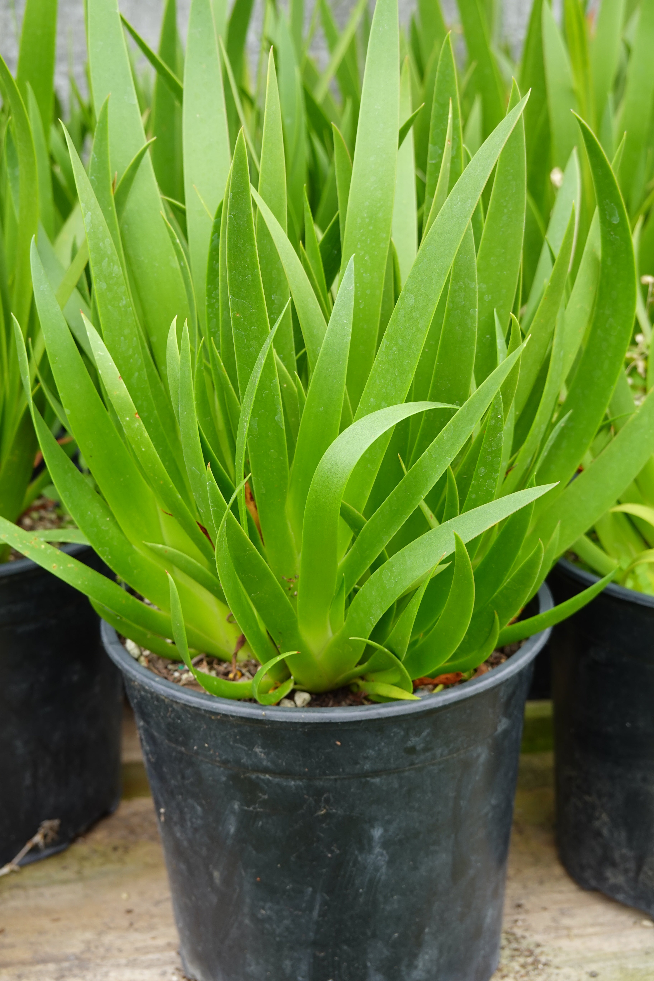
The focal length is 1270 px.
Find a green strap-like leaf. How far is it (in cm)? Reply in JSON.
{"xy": [246, 361], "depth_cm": 64.7}
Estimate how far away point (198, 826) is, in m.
0.72
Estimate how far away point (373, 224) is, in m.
0.65
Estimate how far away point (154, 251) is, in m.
0.71
